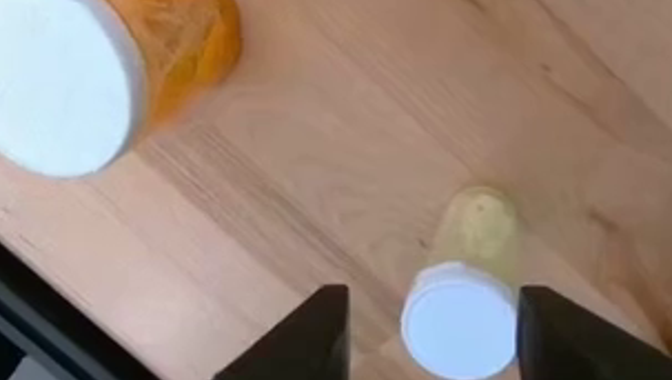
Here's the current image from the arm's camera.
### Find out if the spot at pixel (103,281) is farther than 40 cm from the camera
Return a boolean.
false

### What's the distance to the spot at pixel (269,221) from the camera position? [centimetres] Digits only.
22.8

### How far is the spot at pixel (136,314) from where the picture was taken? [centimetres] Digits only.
25.7

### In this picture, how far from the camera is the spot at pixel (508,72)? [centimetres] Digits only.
19.2

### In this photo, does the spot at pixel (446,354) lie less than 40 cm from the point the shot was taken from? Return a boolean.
true

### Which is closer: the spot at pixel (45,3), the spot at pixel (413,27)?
spot at pixel (45,3)

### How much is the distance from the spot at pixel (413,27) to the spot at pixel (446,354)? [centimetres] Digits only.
8.9

